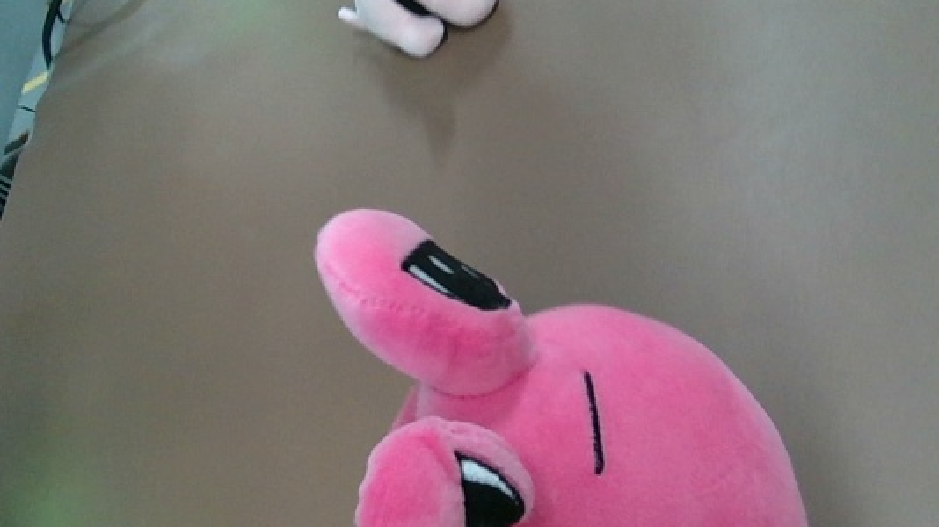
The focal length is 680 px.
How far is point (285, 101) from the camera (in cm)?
64.9
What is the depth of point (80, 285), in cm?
69.3
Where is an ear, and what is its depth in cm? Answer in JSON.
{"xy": [429, 313], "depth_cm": 15.4}
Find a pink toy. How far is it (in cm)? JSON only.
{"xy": [644, 469], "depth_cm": 16.9}
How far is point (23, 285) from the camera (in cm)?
74.6
